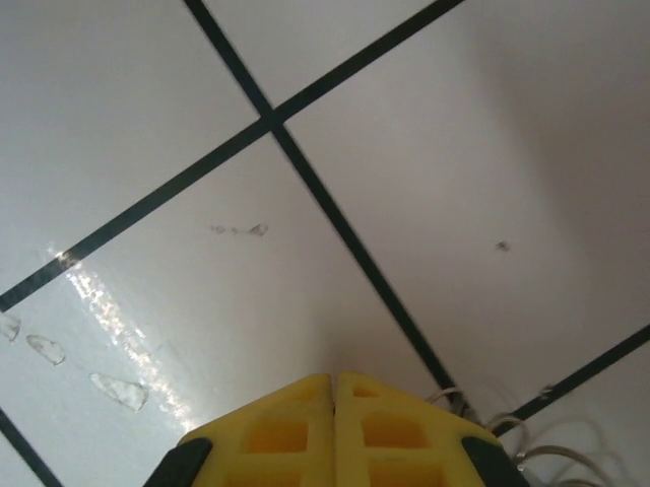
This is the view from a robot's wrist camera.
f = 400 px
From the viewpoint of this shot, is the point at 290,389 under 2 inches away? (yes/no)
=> no
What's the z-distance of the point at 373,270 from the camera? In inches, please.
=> 4.0 inches
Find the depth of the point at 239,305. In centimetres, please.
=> 10.1 centimetres
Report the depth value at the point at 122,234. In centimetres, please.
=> 9.9 centimetres
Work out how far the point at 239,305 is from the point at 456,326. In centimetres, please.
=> 5.6 centimetres
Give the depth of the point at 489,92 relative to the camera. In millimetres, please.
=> 98 millimetres
